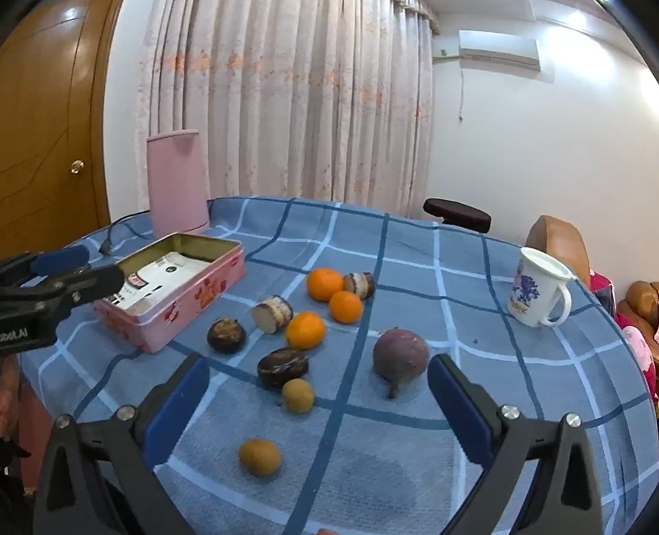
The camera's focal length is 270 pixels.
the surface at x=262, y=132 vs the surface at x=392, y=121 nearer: surface at x=262, y=132
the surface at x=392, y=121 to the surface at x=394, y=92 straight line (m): 0.26
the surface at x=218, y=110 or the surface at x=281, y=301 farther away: surface at x=218, y=110
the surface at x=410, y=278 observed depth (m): 0.41
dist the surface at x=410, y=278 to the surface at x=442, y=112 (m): 2.59
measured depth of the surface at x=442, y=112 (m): 2.16
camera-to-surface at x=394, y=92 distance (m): 1.79
